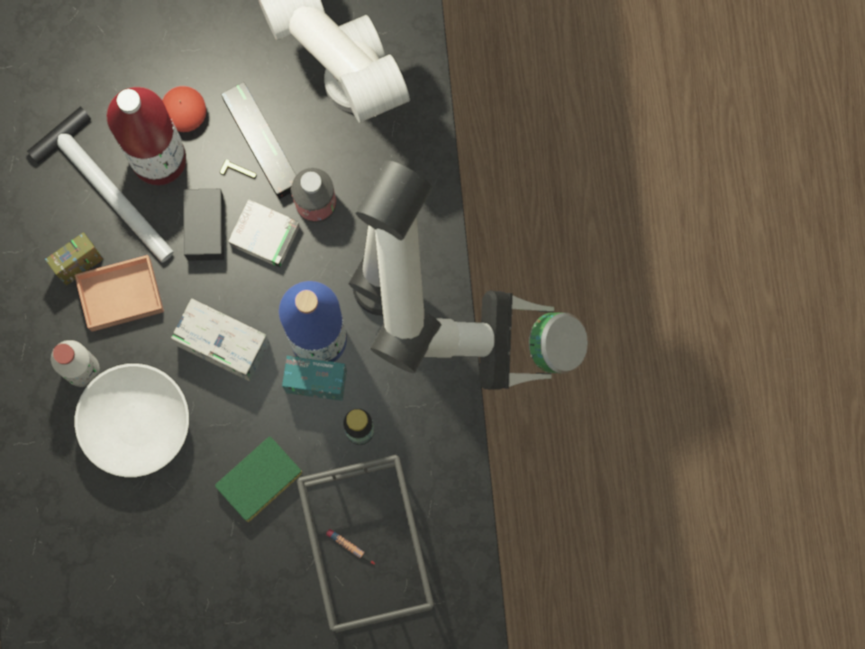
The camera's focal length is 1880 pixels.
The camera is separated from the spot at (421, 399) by 2.90 metres.
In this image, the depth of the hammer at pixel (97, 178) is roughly 2.93 metres.
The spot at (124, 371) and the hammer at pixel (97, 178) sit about 0.31 metres from each other.
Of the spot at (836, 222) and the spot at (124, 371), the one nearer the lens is the spot at (124, 371).
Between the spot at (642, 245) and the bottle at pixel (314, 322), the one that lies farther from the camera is the spot at (642, 245).
